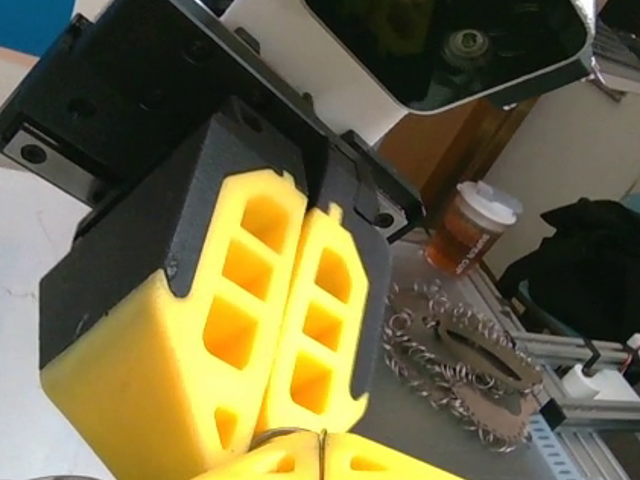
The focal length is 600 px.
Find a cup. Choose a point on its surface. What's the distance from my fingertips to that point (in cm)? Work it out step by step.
Where the fingertips would meet: at (324, 464), depth ≈ 9.4 cm
Cup: at (481, 213), depth ≈ 83.7 cm
Forward = object depth - fingertip depth = 83.7 - 9.4 = 74.3 cm
Right of the fingertips ≈ 23.2 cm
Down from the fingertips ≈ -7.5 cm
Distance = sqrt(forward^2 + right^2 + down^2) = sqrt(74.3^2 + 23.2^2 + (-7.5)^2) = 78.2 cm
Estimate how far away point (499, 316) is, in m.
0.88
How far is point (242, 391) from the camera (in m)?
0.10
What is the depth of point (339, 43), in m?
0.13
